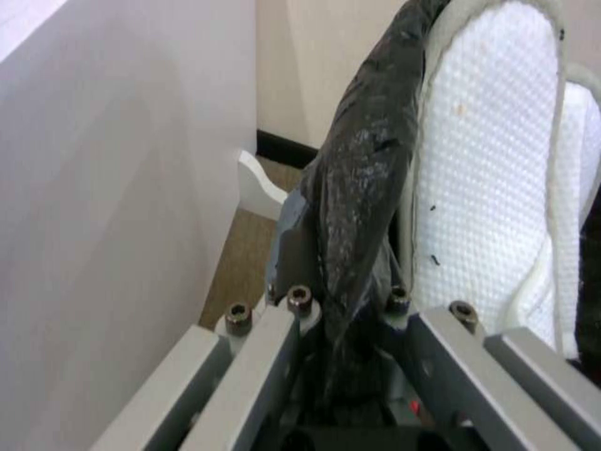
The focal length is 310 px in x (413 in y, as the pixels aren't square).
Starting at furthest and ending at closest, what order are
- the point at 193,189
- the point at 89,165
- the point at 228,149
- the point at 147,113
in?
1. the point at 228,149
2. the point at 193,189
3. the point at 147,113
4. the point at 89,165

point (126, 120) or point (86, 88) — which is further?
point (126, 120)

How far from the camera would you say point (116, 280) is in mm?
244

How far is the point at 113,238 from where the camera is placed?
0.752 ft

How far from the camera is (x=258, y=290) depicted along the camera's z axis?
535 millimetres

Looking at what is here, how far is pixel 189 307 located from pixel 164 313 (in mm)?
79

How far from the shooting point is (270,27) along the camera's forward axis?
1.603 ft

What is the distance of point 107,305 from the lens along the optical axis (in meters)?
0.24

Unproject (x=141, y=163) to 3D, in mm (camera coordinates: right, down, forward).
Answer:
(-126, -36, 246)

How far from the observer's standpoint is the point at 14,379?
169 mm

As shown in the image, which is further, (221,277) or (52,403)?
(221,277)

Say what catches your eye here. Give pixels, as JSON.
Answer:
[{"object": "slipper", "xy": [489, 175]}]

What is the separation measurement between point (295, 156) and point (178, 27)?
0.40 meters

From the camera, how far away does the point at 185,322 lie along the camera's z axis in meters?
0.42

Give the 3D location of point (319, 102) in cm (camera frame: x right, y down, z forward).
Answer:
(3.7, -16.5, 56.0)

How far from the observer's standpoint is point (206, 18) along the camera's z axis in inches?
12.02

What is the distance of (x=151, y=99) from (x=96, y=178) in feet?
0.23

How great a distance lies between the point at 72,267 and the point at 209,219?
0.24m
